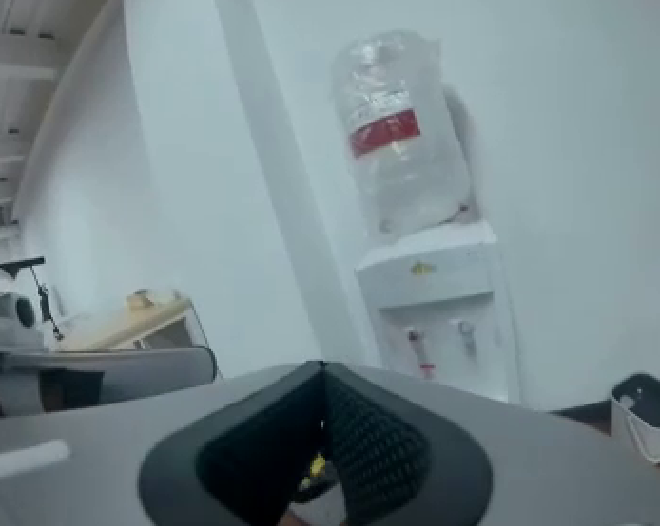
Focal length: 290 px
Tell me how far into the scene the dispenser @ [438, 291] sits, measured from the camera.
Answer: 566 mm
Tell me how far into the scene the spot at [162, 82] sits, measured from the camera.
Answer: 840 mm
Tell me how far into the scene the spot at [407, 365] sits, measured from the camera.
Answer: 678 mm
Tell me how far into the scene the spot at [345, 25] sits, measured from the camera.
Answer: 752 mm
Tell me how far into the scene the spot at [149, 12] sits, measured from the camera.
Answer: 781 mm
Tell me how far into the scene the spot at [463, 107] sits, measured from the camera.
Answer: 704 mm
